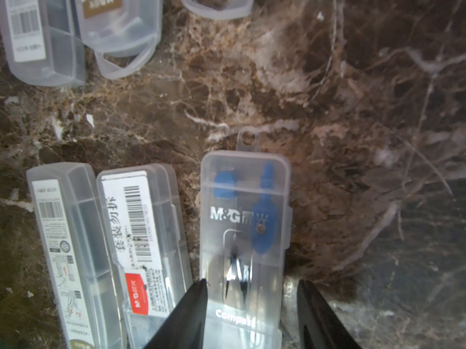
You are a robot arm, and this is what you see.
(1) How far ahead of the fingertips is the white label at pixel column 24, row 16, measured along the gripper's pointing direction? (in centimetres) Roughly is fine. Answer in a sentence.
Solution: To be level with the white label at pixel column 24, row 16, the gripper must still advance 7 cm.
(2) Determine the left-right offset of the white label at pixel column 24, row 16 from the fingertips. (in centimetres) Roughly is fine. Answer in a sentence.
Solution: The left/right gap between the gripper fingers and the white label at pixel column 24, row 16 measures 12 cm to the left.
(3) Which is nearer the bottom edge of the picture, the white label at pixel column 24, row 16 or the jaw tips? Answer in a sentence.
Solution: The jaw tips are closer to the bottom edge than the white label at pixel column 24, row 16.
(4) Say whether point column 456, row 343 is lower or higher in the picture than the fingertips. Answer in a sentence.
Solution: Point column 456, row 343 is lower in the picture.
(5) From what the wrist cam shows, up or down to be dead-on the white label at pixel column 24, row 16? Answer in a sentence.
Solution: As shown by the wrist cam, the gripper reaches the white label at pixel column 24, row 16 in aim by moving up.
